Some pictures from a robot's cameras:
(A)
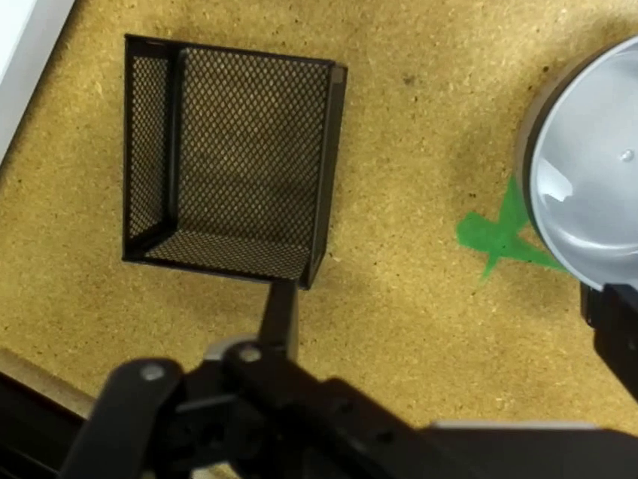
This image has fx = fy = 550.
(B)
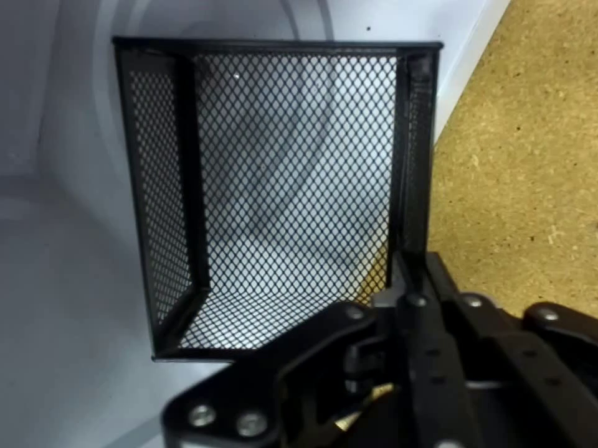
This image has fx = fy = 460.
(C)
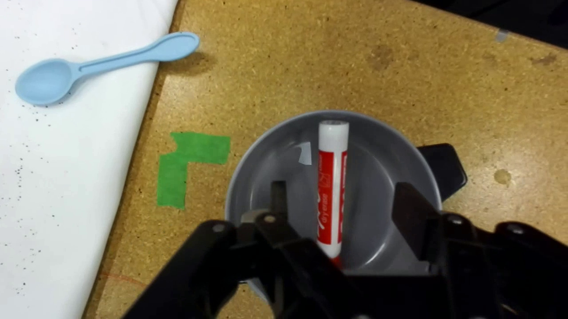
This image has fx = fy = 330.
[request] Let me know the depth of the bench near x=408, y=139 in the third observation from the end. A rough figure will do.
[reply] 31 centimeters from the camera.
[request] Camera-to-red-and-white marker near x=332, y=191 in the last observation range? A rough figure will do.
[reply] Around 19 centimeters.
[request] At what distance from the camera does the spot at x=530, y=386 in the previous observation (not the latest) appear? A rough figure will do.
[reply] Close to 8 centimeters.
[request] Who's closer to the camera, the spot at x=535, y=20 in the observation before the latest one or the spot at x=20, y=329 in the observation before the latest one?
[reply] It's the spot at x=535, y=20 in the observation before the latest one.
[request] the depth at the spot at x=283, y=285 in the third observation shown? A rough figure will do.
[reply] About 10 centimeters.
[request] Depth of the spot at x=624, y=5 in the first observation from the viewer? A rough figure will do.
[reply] Depth: 27 centimeters.
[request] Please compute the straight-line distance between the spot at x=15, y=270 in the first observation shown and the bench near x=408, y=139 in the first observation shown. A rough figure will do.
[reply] 26 centimeters or so.
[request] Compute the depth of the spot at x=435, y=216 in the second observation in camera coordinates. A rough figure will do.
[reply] Somewhere near 28 centimeters.
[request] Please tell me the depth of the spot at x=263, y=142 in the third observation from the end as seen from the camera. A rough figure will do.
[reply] About 32 centimeters.
